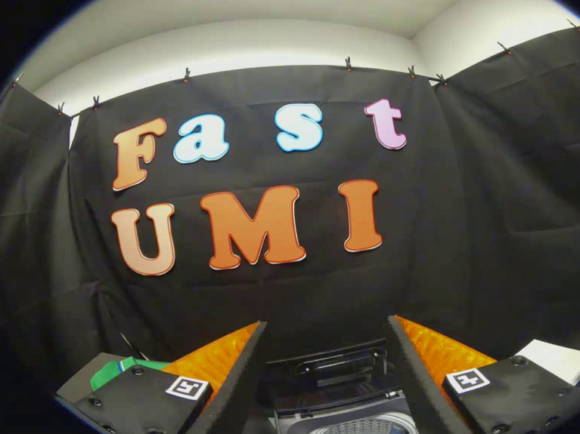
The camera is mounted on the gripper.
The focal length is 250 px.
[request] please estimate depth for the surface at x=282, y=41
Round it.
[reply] Maybe 108 centimetres.
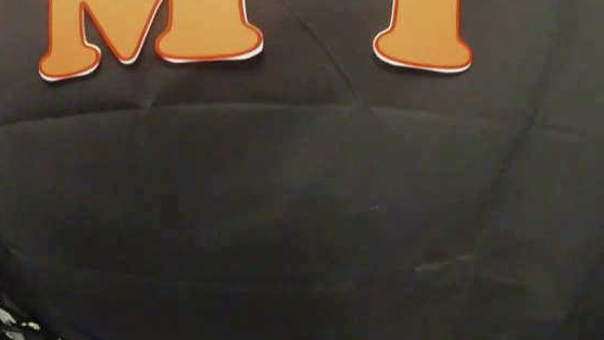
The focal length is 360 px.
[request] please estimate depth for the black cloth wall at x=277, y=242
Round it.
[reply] Maybe 62 centimetres.
